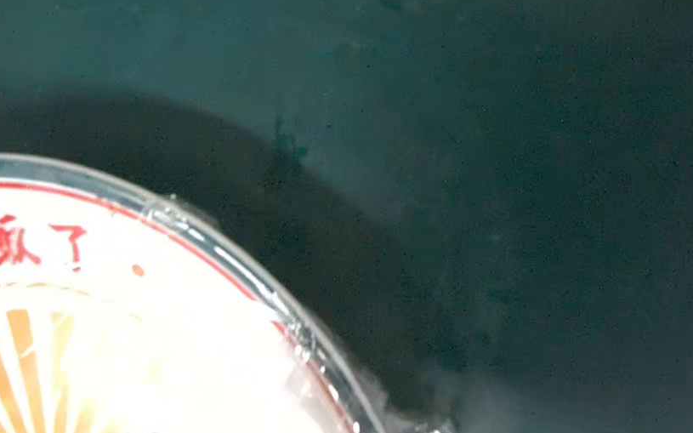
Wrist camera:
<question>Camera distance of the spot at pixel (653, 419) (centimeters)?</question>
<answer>around 12.9 cm</answer>
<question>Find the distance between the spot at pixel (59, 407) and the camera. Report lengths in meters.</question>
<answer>around 0.134 m</answer>
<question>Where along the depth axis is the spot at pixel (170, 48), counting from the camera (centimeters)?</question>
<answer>around 12.8 cm</answer>
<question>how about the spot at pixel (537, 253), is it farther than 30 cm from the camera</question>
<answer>no</answer>
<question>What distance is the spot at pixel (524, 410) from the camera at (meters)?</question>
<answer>around 0.132 m</answer>
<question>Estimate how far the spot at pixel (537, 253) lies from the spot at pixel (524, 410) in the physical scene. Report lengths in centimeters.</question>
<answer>around 3.3 cm</answer>
